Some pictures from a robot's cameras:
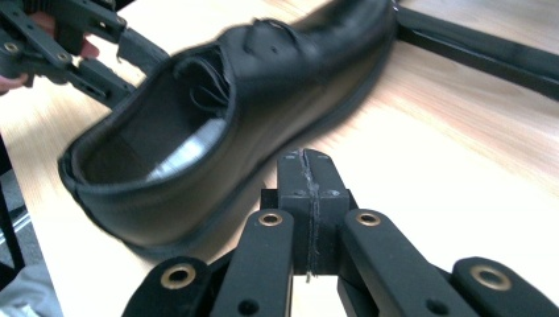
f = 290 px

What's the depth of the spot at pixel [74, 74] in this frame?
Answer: 17.5 cm.
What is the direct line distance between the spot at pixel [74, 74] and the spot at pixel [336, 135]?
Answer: 18.3 cm.
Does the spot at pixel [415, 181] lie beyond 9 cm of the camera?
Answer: Yes.
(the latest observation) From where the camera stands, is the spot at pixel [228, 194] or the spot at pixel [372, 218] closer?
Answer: The spot at pixel [372, 218].
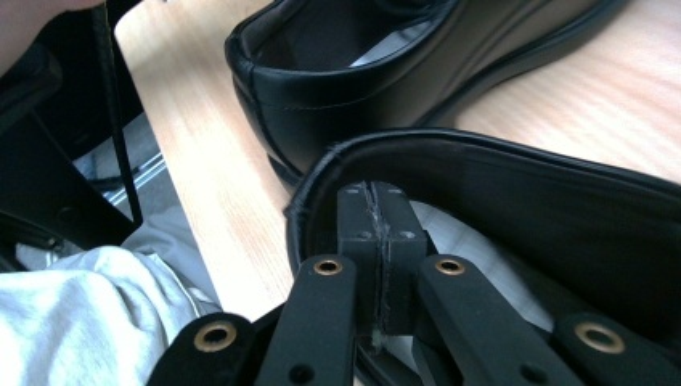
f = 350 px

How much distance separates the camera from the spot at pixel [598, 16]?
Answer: 18.3 cm.
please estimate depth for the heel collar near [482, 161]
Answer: 10.8 cm.
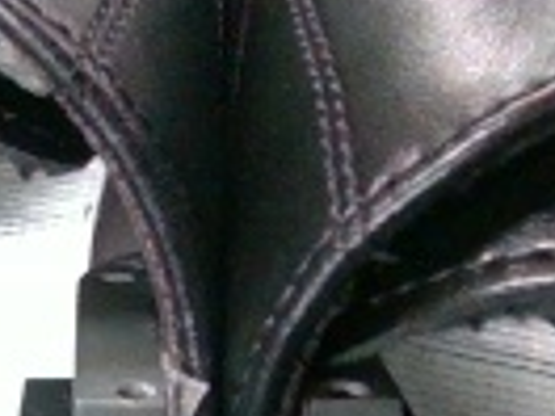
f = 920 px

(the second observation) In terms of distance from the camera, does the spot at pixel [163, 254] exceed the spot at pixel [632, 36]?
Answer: Yes.
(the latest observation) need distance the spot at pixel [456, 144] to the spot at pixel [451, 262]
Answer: 1.0 cm.
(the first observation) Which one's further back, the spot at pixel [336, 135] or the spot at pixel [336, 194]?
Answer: The spot at pixel [336, 135].
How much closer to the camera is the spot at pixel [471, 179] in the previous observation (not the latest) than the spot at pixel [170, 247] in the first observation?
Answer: 5.2 cm.
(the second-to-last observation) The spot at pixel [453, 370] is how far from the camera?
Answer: 6.4 cm.
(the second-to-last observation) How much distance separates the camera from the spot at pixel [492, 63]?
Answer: 16.8 cm.
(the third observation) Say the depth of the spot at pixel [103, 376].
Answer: 8.3 cm.
